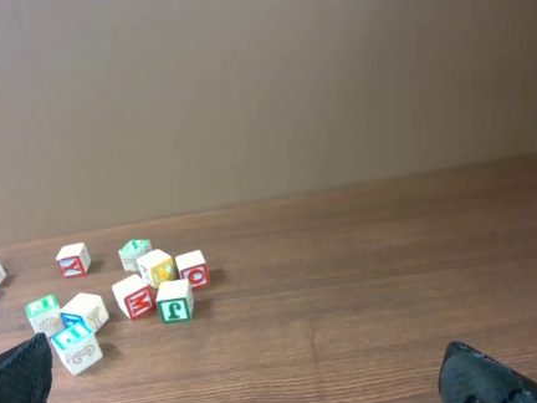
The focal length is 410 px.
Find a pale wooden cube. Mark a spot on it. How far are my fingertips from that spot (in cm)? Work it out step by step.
Where the fingertips would meet: pixel (245, 361), depth ≈ 9.5 cm
Pale wooden cube: pixel (71, 256), depth ≈ 50.8 cm
Ahead = object depth - fingertip depth = 50.8 - 9.5 = 41.3 cm
Right of the fingertips ≈ -22.0 cm
Down from the fingertips ≈ 2.1 cm
Straight-line distance = √(ahead² + right² + down²) = √(41.3² + (-22.0)² + 2.1²) = 46.8 cm
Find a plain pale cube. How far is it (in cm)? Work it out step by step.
Location: (73, 342)
Edges: (67, 329), (89, 366)
Apparent size = √((89 - 67)² + (366 - 329)²) = 43 px
Physical size ≈ 3.9 cm
Distance = focal length × physical size / apparent size = 410 × 3.9 / 43 = 37.2 cm
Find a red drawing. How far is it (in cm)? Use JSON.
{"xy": [141, 302], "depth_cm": 41.8}
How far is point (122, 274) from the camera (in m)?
0.50
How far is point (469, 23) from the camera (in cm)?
54.5
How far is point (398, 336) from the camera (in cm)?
34.1
